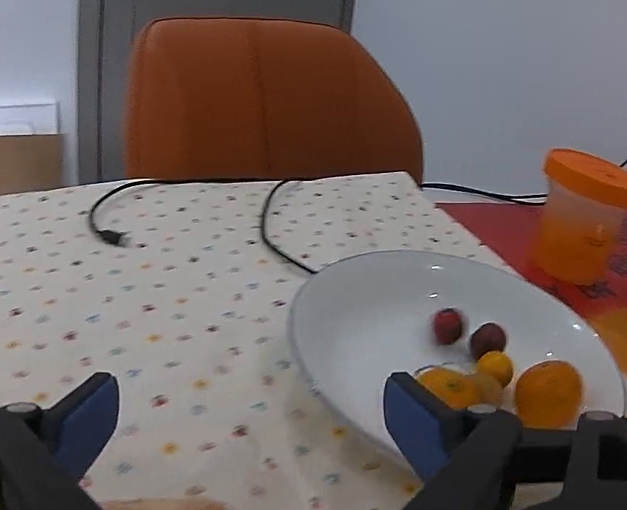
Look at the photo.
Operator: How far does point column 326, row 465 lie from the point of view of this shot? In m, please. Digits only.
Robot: 0.261
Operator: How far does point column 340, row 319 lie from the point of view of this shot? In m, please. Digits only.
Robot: 0.338
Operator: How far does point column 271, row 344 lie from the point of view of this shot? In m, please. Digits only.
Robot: 0.340
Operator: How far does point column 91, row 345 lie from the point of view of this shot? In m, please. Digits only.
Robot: 0.310
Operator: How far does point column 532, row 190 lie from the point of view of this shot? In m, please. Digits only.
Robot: 1.130
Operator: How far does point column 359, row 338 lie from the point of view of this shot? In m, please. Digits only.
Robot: 0.342
